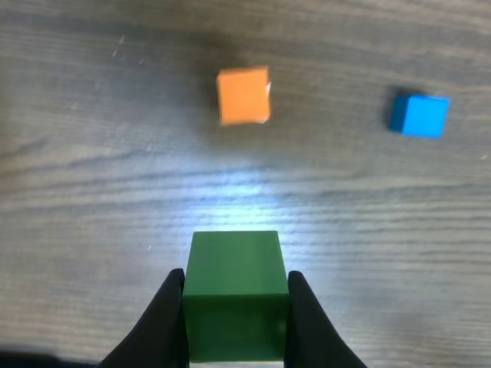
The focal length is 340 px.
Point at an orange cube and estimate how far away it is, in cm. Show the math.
Pixel: (243, 96)
Edges: (242, 67), (246, 123)
Span in pixels = sqrt((246 - 242)**2 + (123 - 67)**2) = 56 px
Real span ~ 3.2 cm
Depth = focal length * real span / span in pixels = 340 * 3.2 / 56 = 19.4 cm
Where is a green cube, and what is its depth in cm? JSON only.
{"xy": [234, 261], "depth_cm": 9.0}
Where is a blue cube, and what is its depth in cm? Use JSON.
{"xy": [418, 113], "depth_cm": 22.6}
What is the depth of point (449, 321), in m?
0.290
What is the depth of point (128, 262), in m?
0.284
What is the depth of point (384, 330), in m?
0.294
